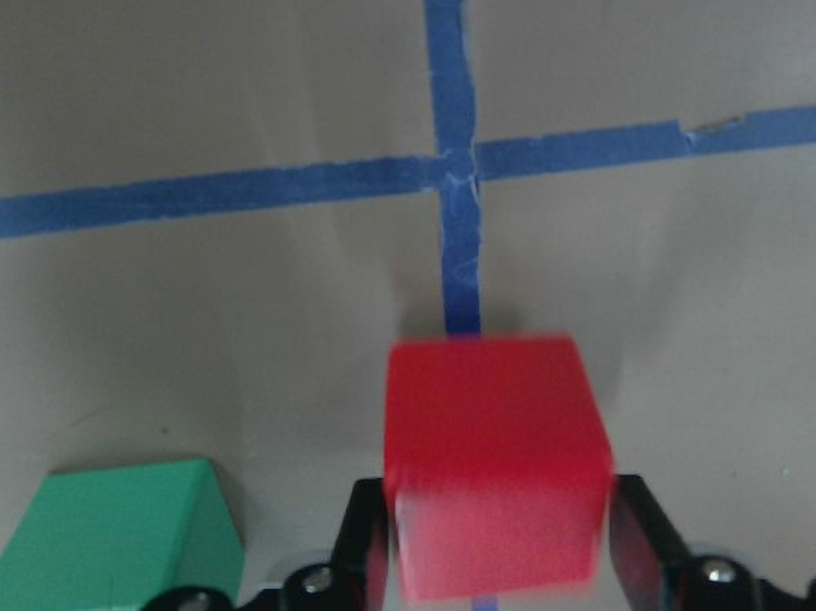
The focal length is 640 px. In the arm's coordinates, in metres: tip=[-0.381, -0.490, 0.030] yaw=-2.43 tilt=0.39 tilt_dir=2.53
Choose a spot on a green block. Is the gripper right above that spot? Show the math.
Green block: pixel (103, 541)
Where the gripper would land: (497, 511)
Error right in the image ≈ -0.101 m
Error up in the image ≈ -0.009 m
Image right, in the arm's axes = (cos(yaw), sin(yaw)) = (cos(-2.43), sin(-2.43)) = (-0.757, -0.653)
Image up, in the arm's axes = (-sin(yaw), cos(yaw)) = (0.653, -0.757)
Move = error right × image right + error up × image up = -0.101 × (-0.757, -0.653) + (-0.009) × (0.653, -0.757) = (0.071, 0.073) m
Goal = tip + move = (-0.381, -0.490) + (0.071, 0.073) = (-0.310, -0.417) m
Distance to move = √(0.071² + 0.073²) = 0.102 m
Lined up (within 0.02 m)? 0.102 ≥ 0.02, so no
